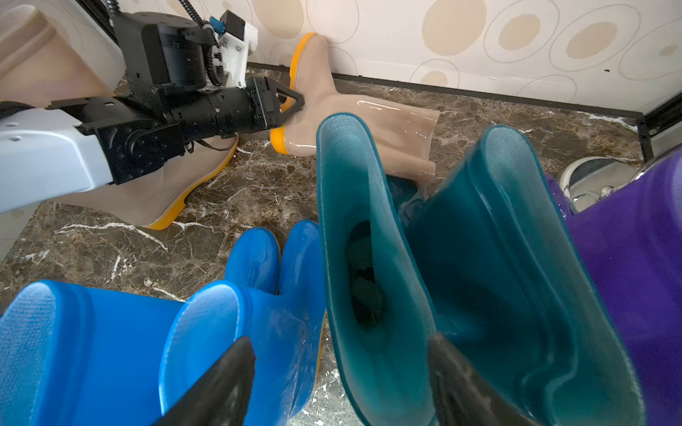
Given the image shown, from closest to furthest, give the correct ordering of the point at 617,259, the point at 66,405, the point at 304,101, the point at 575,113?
the point at 66,405 < the point at 617,259 < the point at 304,101 < the point at 575,113

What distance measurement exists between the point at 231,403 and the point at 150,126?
26.8cm

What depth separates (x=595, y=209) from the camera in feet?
0.589

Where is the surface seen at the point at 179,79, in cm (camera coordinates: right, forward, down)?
(-16.8, 25.0, -12.9)

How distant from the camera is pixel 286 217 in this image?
431mm

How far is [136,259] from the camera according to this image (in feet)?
1.388

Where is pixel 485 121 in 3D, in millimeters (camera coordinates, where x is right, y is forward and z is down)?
(286, 469, -165)

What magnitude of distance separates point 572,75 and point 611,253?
1.564 ft

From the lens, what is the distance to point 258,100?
1.077 feet

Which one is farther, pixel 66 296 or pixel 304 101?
pixel 304 101

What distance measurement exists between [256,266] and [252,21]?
487 millimetres

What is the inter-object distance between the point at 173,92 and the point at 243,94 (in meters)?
0.092

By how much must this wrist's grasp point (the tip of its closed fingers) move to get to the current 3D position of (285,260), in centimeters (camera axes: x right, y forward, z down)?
(-8.3, 26.8, 1.8)

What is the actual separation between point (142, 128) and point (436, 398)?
1.018ft

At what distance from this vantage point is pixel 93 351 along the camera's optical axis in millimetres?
128

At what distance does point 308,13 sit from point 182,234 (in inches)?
18.20

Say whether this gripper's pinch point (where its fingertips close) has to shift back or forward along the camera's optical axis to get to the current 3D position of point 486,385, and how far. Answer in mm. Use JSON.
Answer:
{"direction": "back", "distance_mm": 30}

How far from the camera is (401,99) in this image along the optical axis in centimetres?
50.0

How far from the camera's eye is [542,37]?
0.410m

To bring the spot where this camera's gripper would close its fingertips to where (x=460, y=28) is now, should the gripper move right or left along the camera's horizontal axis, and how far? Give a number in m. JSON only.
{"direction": "right", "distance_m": 0.218}

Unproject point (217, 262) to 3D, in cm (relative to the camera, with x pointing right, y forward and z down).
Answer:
(-21.1, 41.2, 8.2)

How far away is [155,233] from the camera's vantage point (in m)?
0.437

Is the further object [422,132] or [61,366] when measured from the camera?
[422,132]

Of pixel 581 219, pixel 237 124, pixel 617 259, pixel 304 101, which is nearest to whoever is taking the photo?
pixel 617 259

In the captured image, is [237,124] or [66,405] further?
[237,124]

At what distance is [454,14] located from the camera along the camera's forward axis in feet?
1.356

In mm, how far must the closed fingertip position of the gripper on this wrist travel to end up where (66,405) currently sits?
140
